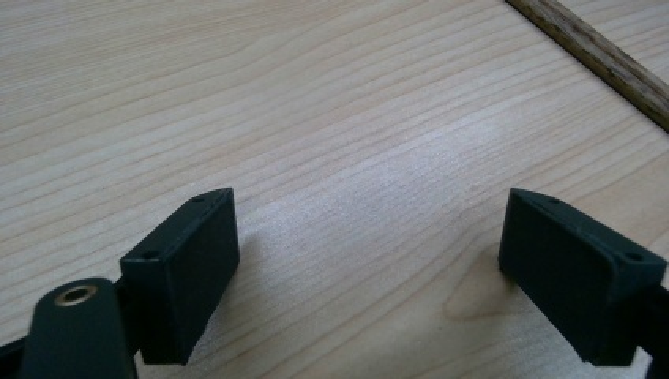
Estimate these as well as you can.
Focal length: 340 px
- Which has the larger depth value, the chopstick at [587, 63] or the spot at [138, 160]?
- The chopstick at [587, 63], it's more distant.
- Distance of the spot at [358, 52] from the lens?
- Approximately 14.5cm.
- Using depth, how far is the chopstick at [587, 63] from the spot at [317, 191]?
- 12.4cm or so.
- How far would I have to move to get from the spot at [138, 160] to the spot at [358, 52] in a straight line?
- Approximately 9.6cm.
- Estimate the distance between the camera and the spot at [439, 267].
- 10.2cm or so.
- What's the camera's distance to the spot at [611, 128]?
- It's about 12.6cm away.
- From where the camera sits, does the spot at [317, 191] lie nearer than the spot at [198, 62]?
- Yes
